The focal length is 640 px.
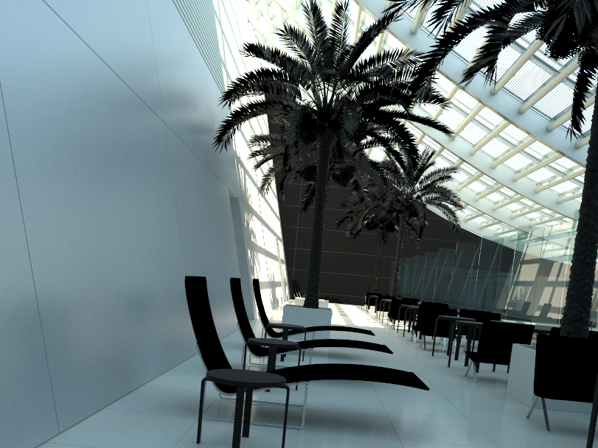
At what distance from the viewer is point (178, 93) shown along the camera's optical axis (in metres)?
10.9

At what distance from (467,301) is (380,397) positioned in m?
12.2

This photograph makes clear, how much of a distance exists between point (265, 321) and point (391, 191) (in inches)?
708

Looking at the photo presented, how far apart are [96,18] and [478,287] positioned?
11351 millimetres

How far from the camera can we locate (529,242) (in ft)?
42.4

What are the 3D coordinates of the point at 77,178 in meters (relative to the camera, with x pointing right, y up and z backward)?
(-1.85, 0.37, -5.52)

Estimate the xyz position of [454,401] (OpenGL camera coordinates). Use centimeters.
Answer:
(176, -198, -704)

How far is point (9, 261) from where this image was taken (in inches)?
158

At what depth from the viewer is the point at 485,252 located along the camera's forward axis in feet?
51.6

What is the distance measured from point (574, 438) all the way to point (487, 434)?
859mm

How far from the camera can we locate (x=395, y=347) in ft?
42.9

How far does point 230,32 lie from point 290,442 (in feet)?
63.6

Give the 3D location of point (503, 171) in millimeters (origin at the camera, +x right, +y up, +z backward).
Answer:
(7808, 1924, -25611)

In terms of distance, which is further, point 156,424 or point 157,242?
point 157,242

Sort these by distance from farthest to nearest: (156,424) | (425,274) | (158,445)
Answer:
1. (425,274)
2. (156,424)
3. (158,445)

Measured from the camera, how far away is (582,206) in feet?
25.9

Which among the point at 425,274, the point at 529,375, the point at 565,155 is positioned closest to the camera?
the point at 529,375

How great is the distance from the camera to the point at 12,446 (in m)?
3.56

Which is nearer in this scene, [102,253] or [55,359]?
[55,359]

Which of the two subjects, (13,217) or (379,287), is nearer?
(13,217)

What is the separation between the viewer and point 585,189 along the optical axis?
311 inches

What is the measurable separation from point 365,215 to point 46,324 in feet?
78.1

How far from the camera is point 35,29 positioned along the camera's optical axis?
5211 mm
